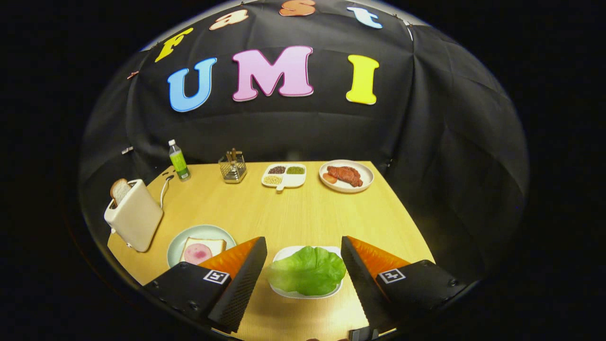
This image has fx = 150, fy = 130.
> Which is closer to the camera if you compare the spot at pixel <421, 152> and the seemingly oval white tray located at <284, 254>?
The seemingly oval white tray located at <284, 254>
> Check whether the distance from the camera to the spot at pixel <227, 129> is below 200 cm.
Yes
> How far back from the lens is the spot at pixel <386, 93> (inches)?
About 22.7 in
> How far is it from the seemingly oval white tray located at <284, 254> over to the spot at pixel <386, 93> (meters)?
About 0.835 m
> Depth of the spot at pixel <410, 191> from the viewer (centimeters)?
About 74.3 cm
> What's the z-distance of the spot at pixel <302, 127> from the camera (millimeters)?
About 664 mm
